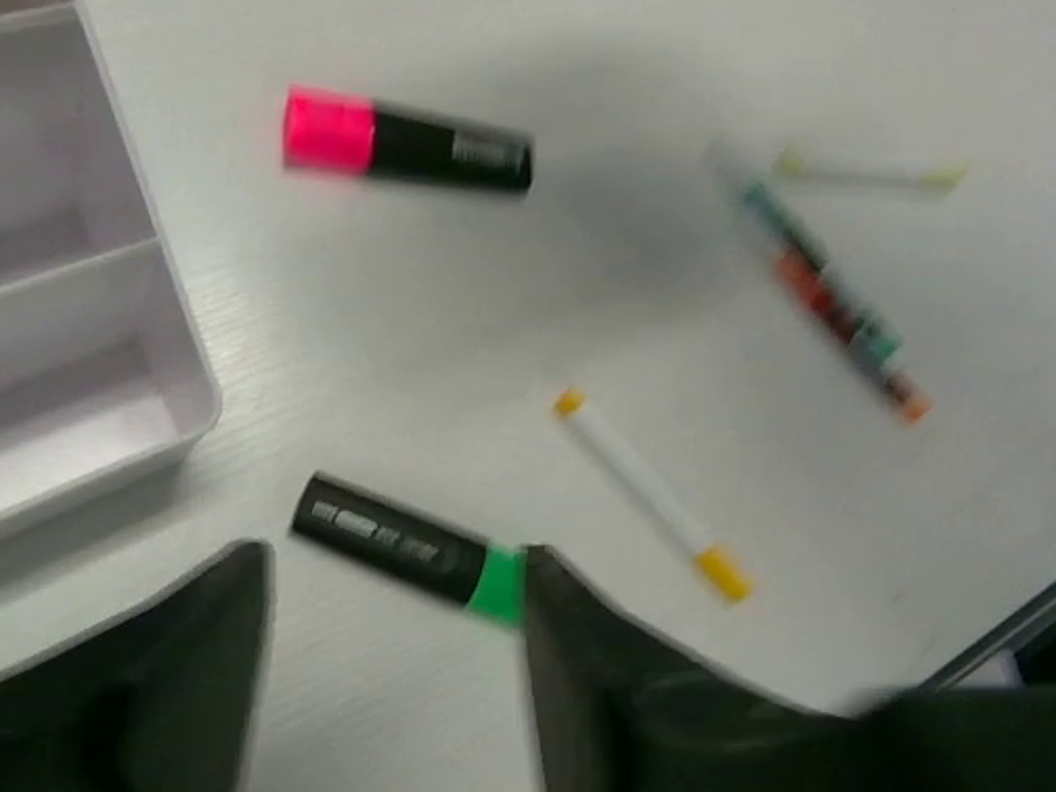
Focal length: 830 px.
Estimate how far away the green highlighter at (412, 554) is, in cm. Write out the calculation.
Actual span ≈ 2.6 cm
Endpoints: (402, 581), (427, 516)
Apparent span = √((427 − 402)² + (581 − 516)²) = 70 px
Depth = focal length × actual span / apparent span = 830 × 2.6 / 70 = 30.8 cm
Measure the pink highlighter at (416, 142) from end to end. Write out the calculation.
Actual span ≈ 10.4 cm
Endpoints: (285, 125), (530, 157)
Apparent span = √((530 − 285)² + (157 − 125)²) = 247 px
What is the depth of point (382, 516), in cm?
30.3
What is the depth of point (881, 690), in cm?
39.2
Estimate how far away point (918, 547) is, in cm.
41.2
